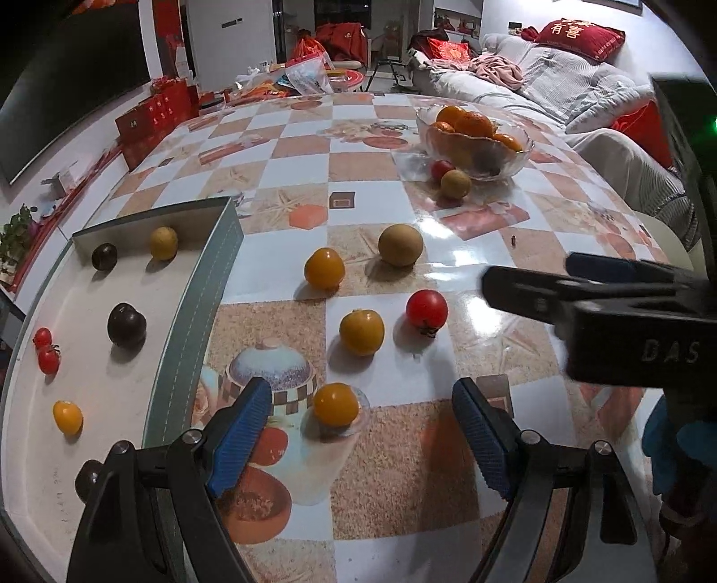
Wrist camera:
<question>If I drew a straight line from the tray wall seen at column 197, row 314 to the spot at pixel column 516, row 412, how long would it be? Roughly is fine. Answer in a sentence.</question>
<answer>The direct distance between the tray wall seen at column 197, row 314 and the spot at pixel column 516, row 412 works out to 17 cm.</answer>
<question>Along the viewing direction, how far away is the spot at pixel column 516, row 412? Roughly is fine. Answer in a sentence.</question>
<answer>Measured from the camera, the spot at pixel column 516, row 412 is 12 cm away.</answer>
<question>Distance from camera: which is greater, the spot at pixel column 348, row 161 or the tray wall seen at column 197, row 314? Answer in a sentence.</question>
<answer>Seen from the camera, of the spot at pixel column 348, row 161 and the tray wall seen at column 197, row 314 the further one is the spot at pixel column 348, row 161.</answer>
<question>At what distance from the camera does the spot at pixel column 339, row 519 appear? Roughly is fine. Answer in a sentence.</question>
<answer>The spot at pixel column 339, row 519 lies at roughly 9 cm from the camera.</answer>
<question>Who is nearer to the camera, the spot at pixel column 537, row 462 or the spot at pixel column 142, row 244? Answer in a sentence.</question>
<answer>Weighing the spot at pixel column 537, row 462 against the spot at pixel column 142, row 244 for camera distance, the nearer is the spot at pixel column 537, row 462.</answer>
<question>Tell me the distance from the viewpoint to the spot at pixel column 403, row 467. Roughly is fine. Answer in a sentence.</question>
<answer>The spot at pixel column 403, row 467 sits 11 cm from the camera.</answer>
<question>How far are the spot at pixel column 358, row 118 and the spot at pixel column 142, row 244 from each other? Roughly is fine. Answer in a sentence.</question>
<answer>A straight line from the spot at pixel column 358, row 118 to the spot at pixel column 142, row 244 would be 32 cm long.</answer>
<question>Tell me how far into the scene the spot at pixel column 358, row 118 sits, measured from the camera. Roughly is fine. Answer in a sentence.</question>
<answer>The depth at the spot at pixel column 358, row 118 is 33 cm.</answer>
